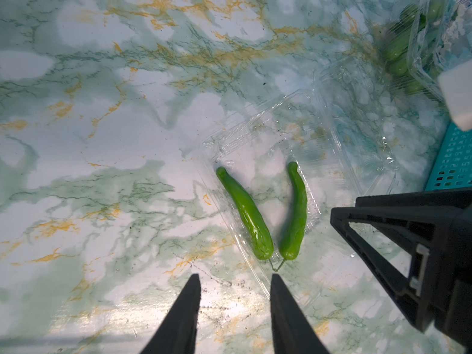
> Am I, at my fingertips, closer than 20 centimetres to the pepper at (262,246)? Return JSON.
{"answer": true}
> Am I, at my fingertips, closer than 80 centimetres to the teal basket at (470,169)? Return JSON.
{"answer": true}
